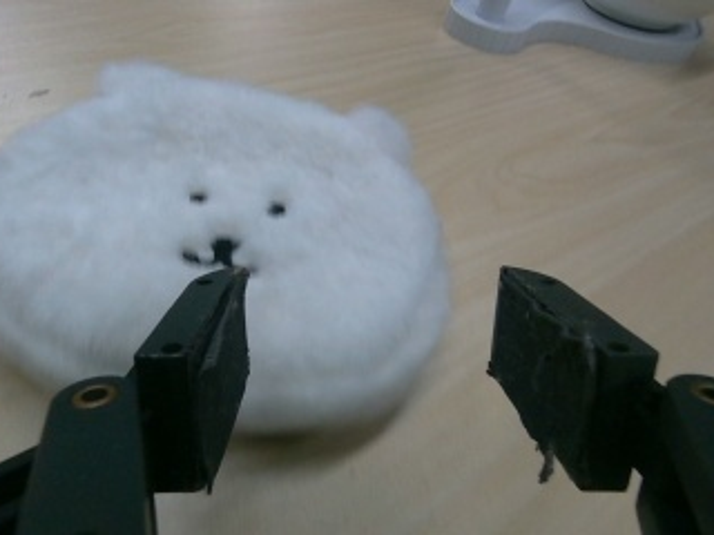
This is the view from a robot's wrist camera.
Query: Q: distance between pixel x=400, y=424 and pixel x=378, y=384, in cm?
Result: Around 1.8 cm
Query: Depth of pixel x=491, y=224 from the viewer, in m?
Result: Around 0.213 m
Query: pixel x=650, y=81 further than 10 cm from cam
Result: Yes
